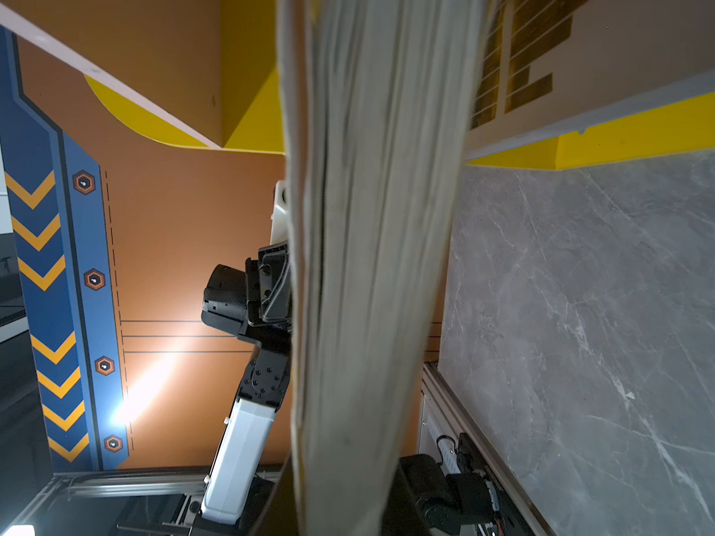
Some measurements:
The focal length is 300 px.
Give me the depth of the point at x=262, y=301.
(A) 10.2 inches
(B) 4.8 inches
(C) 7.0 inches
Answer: (A) 10.2 inches
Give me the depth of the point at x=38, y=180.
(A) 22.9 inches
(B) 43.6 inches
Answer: (A) 22.9 inches
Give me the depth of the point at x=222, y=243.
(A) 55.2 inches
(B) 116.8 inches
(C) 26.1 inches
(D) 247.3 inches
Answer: (C) 26.1 inches
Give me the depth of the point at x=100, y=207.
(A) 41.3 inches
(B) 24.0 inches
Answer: (B) 24.0 inches
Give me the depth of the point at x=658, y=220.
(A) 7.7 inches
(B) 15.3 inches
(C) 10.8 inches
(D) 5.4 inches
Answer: (C) 10.8 inches
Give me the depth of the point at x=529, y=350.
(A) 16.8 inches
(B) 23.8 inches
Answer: (A) 16.8 inches
